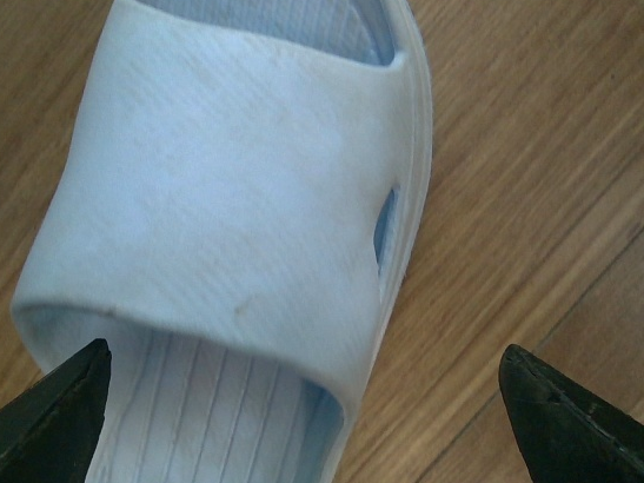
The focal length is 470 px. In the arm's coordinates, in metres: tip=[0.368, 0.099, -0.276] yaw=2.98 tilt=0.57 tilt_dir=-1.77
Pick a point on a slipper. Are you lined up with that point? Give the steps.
Slipper: at (231, 199)
Going straight down, the gripper lands at: (304, 357)
Offset right in the image ≈ -0.016 m
Offset up in the image ≈ 0.032 m
Image right, in the arm's axes = (cos(yaw), sin(yaw)) = (cos(2.98), sin(2.98)) = (-0.987, 0.161)
Image up, in the arm's axes = (-sin(yaw), cos(yaw)) = (-0.161, -0.987)
Move = offset right × image right + offset up × image up = -0.016 × (-0.987, 0.161) + 0.032 × (-0.161, -0.987) = (0.011, -0.034) m
Goal = tip + move = (0.368, 0.099) + (0.011, -0.034) = (0.379, 0.065) m
Length of the move = √(0.011² + (-0.034)²) = 0.036 m
Lined up (within 0.02 m)? 0.036 ≥ 0.02, so no
